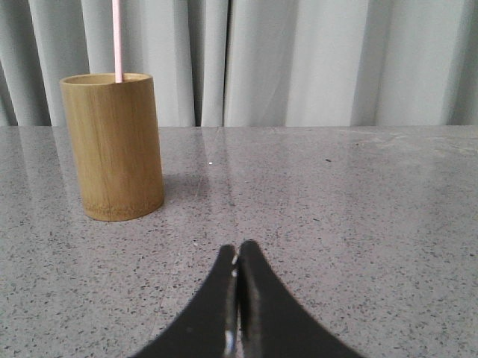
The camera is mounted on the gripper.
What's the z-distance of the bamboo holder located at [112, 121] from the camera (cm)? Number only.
31.1
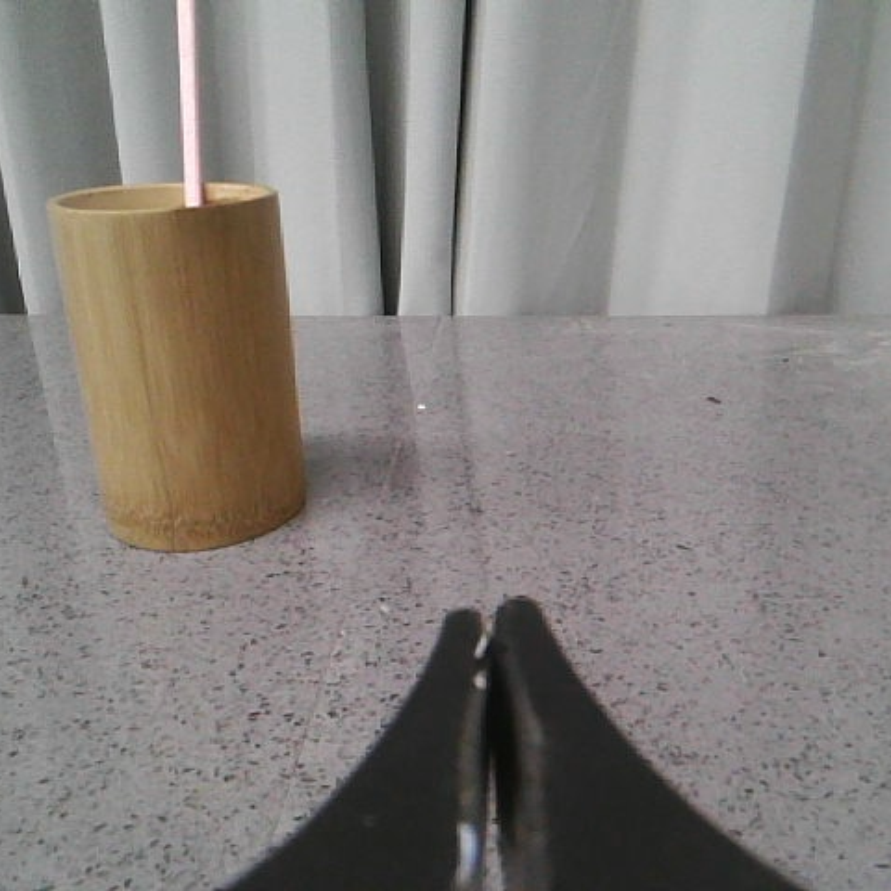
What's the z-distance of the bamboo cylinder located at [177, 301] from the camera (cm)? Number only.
31.2
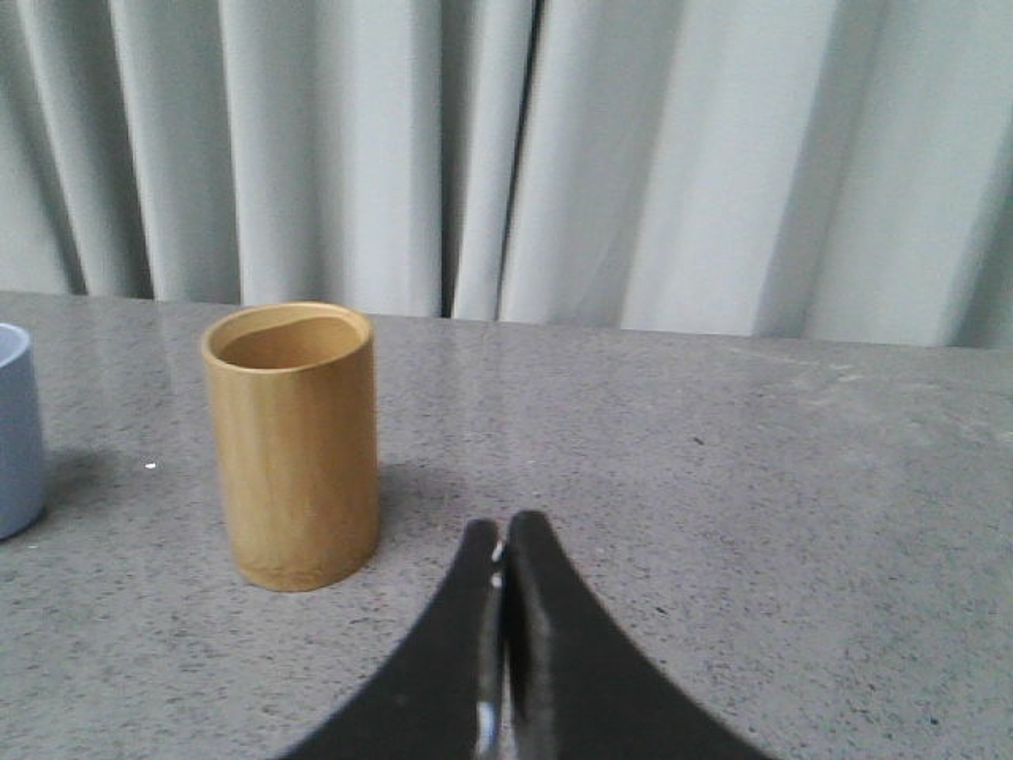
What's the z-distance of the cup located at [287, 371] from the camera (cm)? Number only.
34.2
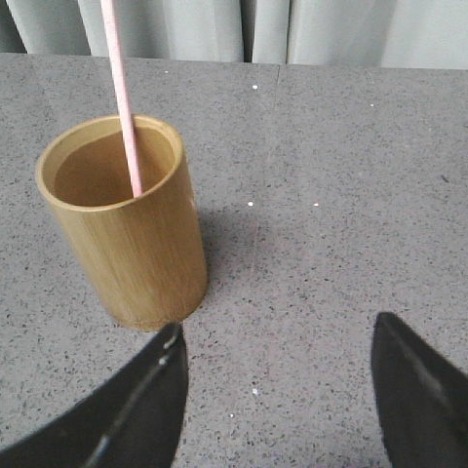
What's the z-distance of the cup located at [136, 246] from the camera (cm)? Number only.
26.6
